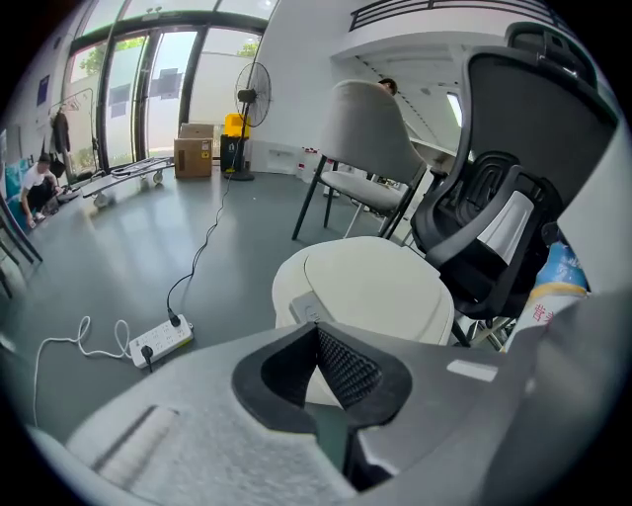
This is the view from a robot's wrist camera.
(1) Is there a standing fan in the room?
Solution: Yes, there is.
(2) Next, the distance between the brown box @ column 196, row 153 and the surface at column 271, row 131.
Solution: Just about 1262 millimeters.
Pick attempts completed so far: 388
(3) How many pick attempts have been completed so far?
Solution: So far, 388 pick attempts have been completed.
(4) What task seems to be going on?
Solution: Possibly picking up a small object from a white stool
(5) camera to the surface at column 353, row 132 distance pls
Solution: That's 399 millimeters.
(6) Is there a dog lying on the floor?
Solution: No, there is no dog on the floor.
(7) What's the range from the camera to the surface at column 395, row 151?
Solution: I'd estimate 392 millimeters.
